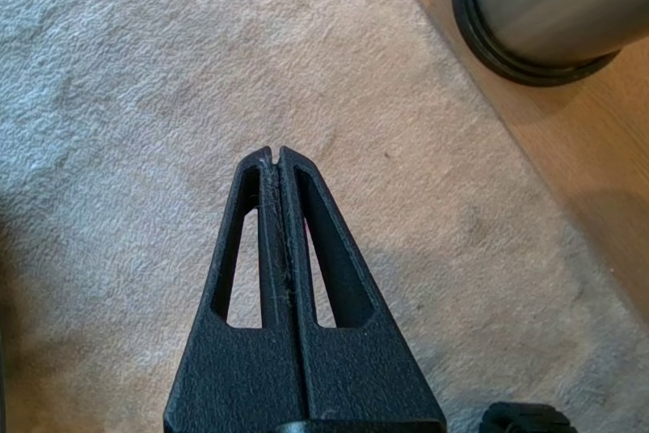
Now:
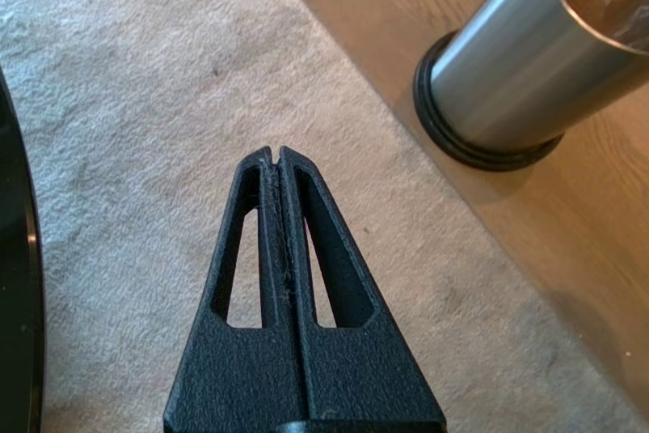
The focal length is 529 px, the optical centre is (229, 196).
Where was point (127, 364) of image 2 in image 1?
[125, 298]
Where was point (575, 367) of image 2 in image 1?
[601, 303]
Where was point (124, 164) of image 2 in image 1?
[114, 78]
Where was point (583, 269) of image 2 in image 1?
[624, 198]
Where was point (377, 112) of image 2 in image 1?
[407, 15]
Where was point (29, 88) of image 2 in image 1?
out of view
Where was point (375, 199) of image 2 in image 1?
[399, 119]
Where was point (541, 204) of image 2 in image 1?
[588, 124]
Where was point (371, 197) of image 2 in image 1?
[395, 116]
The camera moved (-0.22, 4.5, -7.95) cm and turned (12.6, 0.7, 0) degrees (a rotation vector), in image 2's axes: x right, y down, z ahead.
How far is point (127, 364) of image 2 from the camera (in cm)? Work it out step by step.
Match in image 1: (125, 298)
Lens distortion: small
Without the rotation = (125, 298) rotated by (-12.6, -0.7, 0) degrees = (111, 427)
Parallax in y = 427 - 364 = 63 px
Pixels from centre = 427 - 196 = 231 px
Depth = (focal length * move down - pixels from centre * move ahead) / parallax = (529 * 4.5 - 231 * (-7.95)) / 63 = (2380.5 - (-1836.45)) / 63 = 4216.95 / 63 = 66.9 cm
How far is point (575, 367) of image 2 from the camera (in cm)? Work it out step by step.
Match in image 1: (601, 303)
Lens distortion: small
Without the rotation = (601, 303) rotated by (-12.6, -0.7, 0) degrees = (618, 430)
Parallax in y = 430 - 367 = 63 px
Pixels from centre = 430 - 196 = 234 px
Depth = (focal length * move down - pixels from centre * move ahead) / parallax = (529 * 4.5 - 234 * (-7.95)) / 63 = (2380.5 - (-1860.3)) / 63 = 4240.8 / 63 = 67.3 cm
